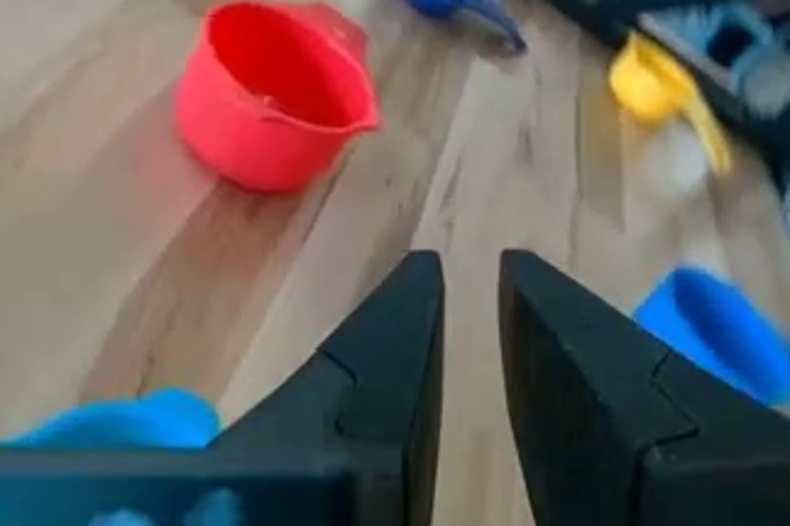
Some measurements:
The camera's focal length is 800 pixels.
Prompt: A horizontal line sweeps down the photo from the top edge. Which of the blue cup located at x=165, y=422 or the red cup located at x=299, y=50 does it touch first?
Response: the red cup

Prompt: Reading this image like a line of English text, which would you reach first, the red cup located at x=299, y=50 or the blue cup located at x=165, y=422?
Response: the blue cup

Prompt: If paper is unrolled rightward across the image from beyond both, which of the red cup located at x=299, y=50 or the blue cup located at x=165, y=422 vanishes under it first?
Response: the blue cup

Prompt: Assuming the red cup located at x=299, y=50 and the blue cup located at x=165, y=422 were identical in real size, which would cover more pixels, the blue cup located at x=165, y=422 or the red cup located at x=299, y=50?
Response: the blue cup

